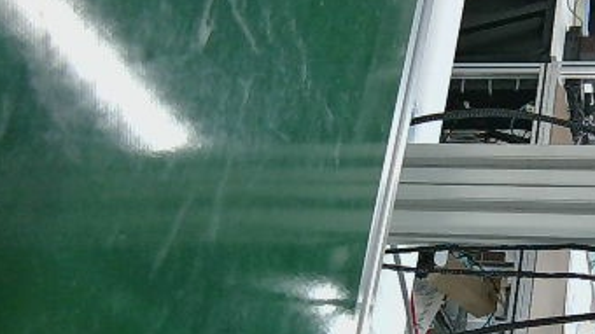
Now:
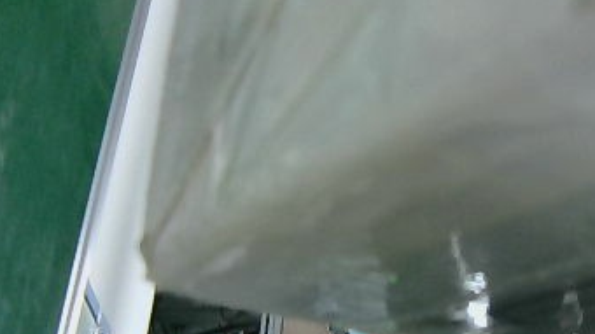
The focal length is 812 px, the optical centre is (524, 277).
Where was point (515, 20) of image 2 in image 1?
out of view
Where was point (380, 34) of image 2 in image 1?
out of view
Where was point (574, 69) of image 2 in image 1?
out of view
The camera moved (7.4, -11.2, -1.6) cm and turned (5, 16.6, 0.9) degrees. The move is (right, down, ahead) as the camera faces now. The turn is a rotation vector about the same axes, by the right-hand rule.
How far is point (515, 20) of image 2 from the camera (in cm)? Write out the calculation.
Match in image 1: out of view, so can't triangulate
Depth by eye: about 7.6 cm
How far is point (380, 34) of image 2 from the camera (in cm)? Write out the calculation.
Match in image 1: out of view, so can't triangulate
Depth by eye: about 8.8 cm
